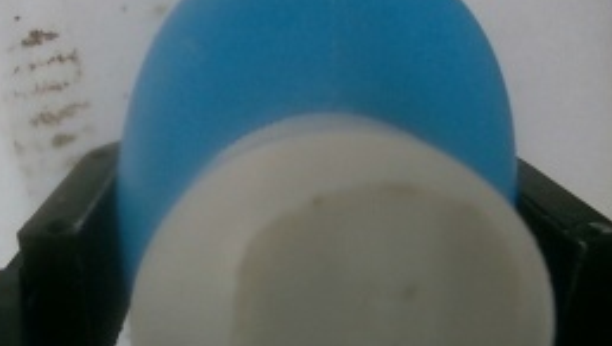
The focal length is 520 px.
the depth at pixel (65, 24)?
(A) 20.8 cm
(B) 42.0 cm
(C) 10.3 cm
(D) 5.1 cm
(A) 20.8 cm
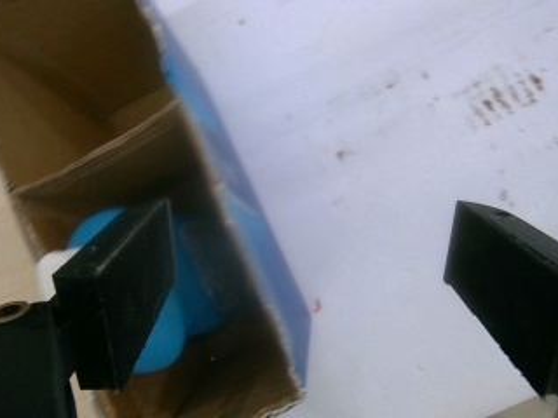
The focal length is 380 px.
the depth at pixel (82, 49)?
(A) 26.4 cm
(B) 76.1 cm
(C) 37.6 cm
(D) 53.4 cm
(A) 26.4 cm
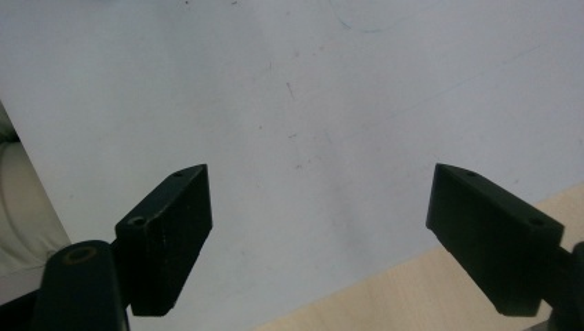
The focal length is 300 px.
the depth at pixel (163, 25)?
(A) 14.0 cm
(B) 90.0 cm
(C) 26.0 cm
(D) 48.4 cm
(C) 26.0 cm
